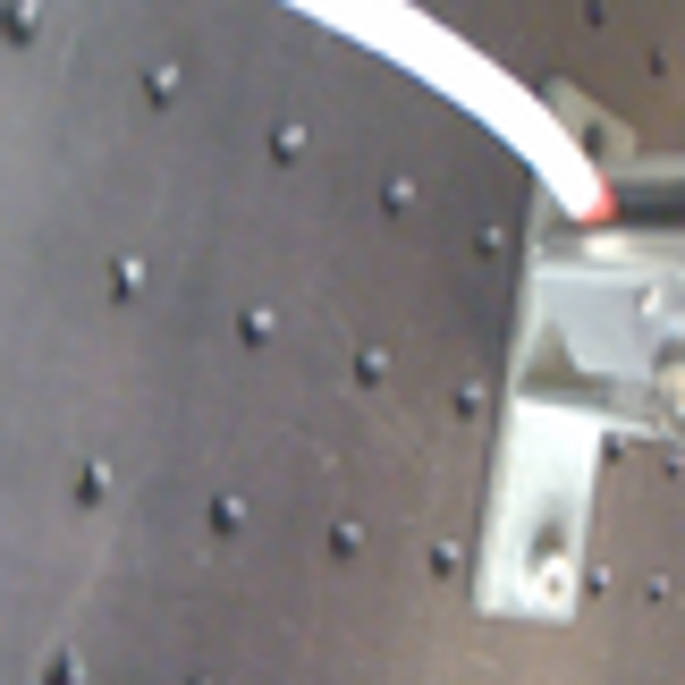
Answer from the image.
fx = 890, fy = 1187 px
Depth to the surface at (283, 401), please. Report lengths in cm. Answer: 14.8
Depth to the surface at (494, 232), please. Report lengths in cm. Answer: 17.4
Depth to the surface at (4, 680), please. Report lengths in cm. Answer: 12.3
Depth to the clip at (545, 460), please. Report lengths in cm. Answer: 18.1
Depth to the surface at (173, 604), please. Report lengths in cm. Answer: 13.8
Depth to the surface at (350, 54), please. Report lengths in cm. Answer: 15.4
